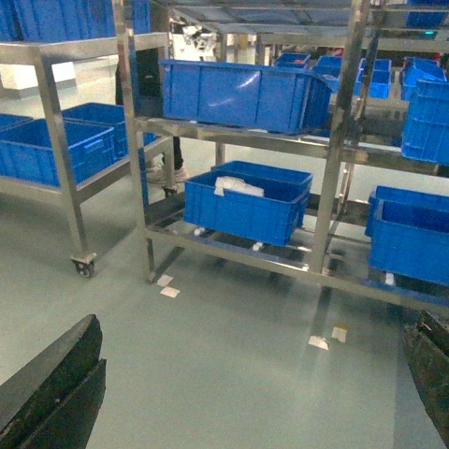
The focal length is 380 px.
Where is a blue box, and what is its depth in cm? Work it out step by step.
Pixel: (271, 98)
Edges: (241, 125), (246, 65)
Size in pixels = sqrt((246 - 241)^2 + (125 - 65)^2) = 60 px
Physical size ≈ 16.7 cm
Depth = focal length * physical size / size in pixels = 380 * 16.7 / 60 = 105.8 cm
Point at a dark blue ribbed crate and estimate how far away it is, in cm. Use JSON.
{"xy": [446, 248], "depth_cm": 112.2}
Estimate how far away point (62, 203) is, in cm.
141.5
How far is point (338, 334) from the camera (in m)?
1.335
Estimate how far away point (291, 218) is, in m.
1.314
